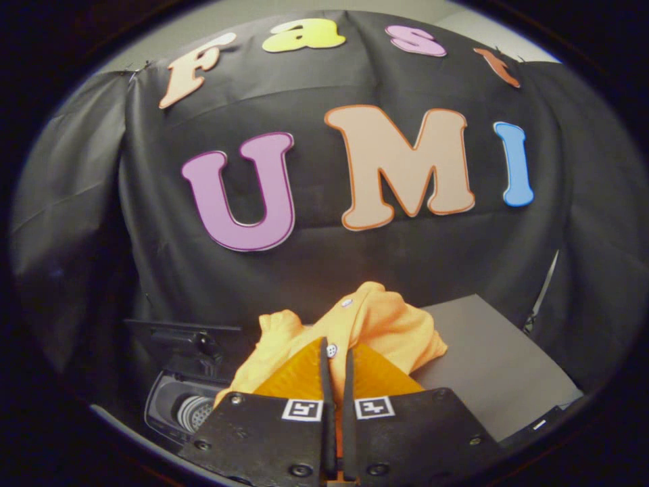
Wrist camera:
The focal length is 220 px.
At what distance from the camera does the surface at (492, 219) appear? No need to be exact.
45 centimeters
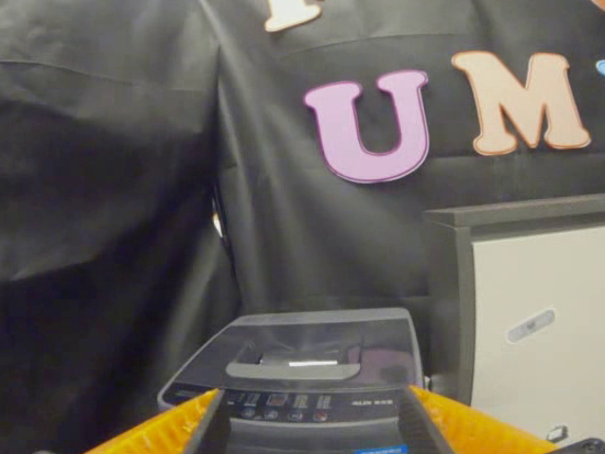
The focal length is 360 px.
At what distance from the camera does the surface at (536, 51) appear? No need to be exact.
24 centimeters
